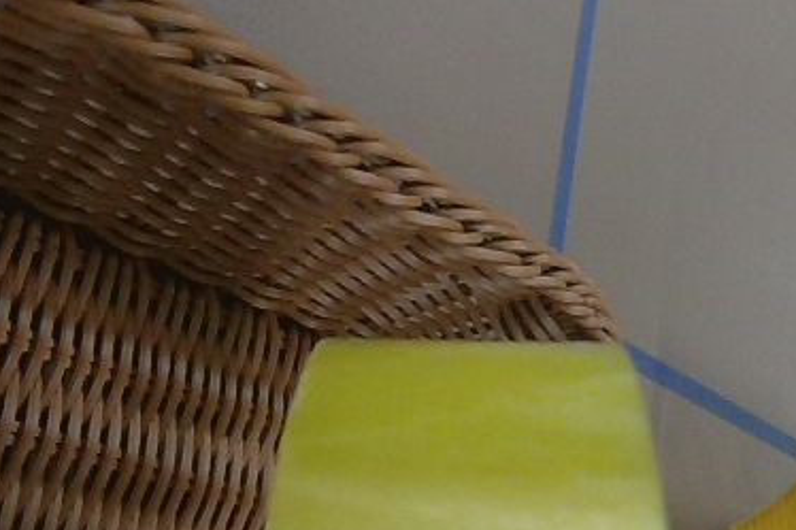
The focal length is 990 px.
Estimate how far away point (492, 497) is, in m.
0.122
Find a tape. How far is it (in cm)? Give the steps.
Location: (469, 514)
Edge pixels: (271, 507), (660, 507)
Span in pixels = 660 − 271 = 389 px
Real span ≈ 4.8 cm
Distance from the camera = focal length × real span / span in pixels = 990 × 4.8 / 389 = 12.2 cm
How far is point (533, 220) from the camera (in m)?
0.379
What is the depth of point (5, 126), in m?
0.198
